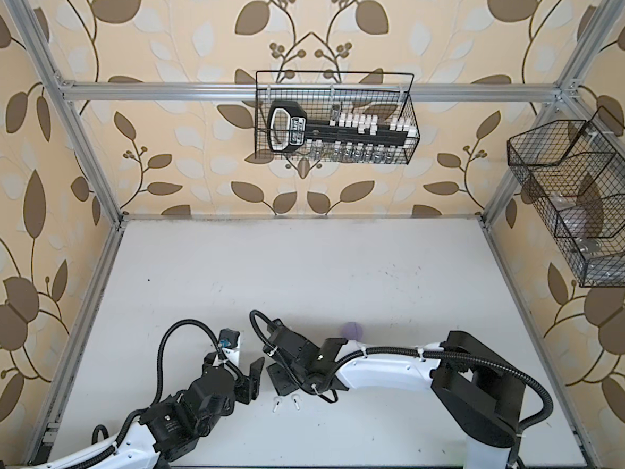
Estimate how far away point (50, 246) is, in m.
0.941
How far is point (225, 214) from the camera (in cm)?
125.7
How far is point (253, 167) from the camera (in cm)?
111.1
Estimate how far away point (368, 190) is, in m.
1.187
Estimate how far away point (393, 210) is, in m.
1.239
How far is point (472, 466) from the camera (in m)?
0.608
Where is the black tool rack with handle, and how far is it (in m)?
(289, 128), 0.847 m
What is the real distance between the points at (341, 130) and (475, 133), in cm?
43.7
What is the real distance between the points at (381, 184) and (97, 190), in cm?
84.5
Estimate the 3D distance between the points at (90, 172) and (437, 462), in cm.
113.1
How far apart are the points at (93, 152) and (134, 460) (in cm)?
85.3
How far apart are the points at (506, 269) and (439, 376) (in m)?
0.833
